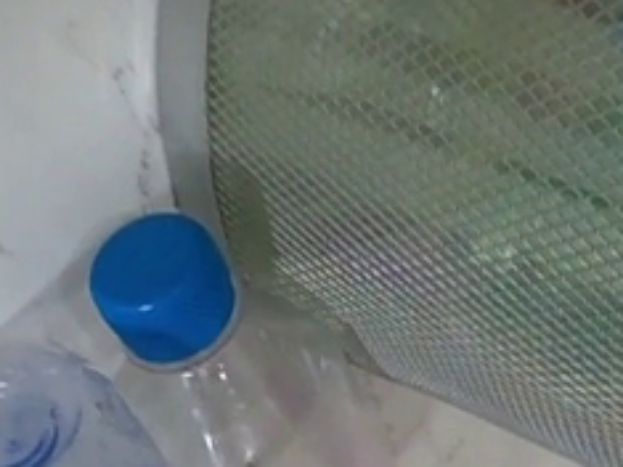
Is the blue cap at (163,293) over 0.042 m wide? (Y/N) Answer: N
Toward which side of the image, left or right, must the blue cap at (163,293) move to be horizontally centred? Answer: right
